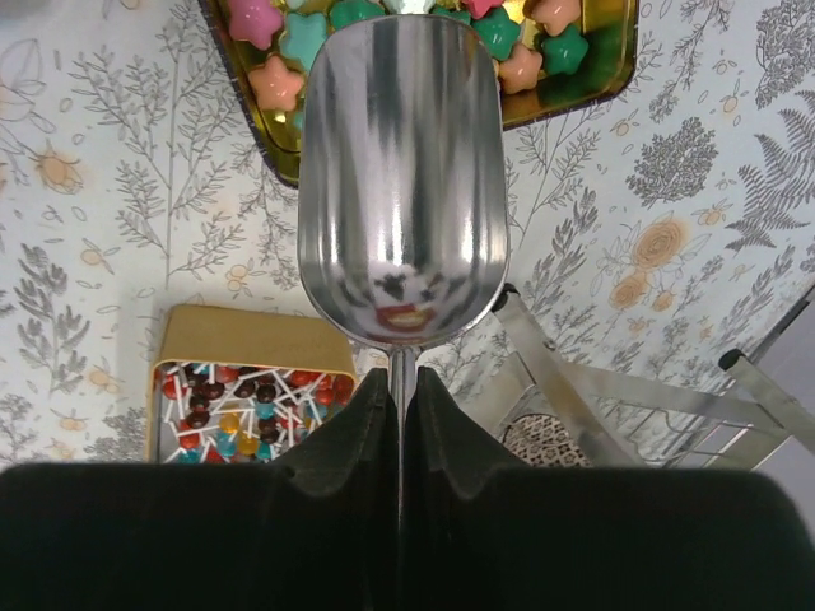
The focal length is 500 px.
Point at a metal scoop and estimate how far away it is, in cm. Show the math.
Pixel: (403, 236)
Endpoints: (299, 219), (506, 219)
Span in the image = 506 - 299 = 207 px
True span ~ 5.6 cm
Depth = focal length * true span / span in the image = 500 * 5.6 / 207 = 13.5 cm
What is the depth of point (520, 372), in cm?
30.7
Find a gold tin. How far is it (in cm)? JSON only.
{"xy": [606, 24], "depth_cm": 23.0}
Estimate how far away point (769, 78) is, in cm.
29.9
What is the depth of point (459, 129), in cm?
13.2
